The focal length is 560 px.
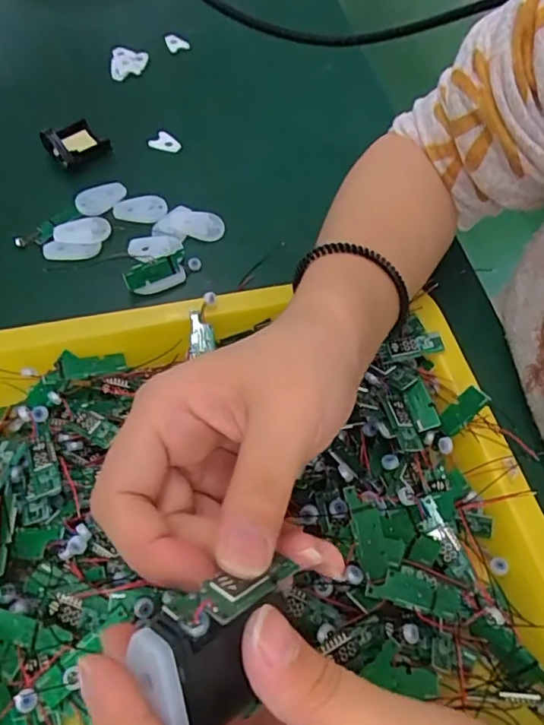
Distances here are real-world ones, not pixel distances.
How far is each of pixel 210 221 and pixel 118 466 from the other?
0.816 feet

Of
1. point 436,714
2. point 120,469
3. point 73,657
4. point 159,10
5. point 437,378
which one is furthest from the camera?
point 159,10

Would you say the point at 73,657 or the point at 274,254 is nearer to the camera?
the point at 73,657

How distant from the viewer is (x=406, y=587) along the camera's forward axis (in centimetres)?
23.6

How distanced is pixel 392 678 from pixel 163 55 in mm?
507

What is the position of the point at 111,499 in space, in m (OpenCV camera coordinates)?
(-0.045, 0.039, 0.158)

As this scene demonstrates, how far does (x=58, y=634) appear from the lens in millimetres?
228

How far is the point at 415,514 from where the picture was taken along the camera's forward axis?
252 millimetres

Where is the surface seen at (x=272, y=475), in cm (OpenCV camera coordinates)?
(0.0, 3.3, 16.3)

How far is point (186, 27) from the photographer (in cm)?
50.7

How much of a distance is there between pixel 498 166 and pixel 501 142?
0.016m

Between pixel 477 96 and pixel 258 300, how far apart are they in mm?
147

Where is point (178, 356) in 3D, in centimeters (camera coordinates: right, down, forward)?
(-5.1, -0.3, 30.6)

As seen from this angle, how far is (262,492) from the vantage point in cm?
16.0

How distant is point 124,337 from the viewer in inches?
11.85

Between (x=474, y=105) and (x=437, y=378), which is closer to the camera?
(x=474, y=105)

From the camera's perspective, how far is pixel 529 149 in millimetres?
257

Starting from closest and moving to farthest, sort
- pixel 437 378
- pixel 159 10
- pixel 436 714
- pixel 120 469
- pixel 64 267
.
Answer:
1. pixel 436 714
2. pixel 120 469
3. pixel 437 378
4. pixel 64 267
5. pixel 159 10

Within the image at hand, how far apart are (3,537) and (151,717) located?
149 millimetres

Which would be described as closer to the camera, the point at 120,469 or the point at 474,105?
the point at 120,469

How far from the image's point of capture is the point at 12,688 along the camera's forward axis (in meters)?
0.225

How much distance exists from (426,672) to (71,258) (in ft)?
0.997

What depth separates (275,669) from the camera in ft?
0.440
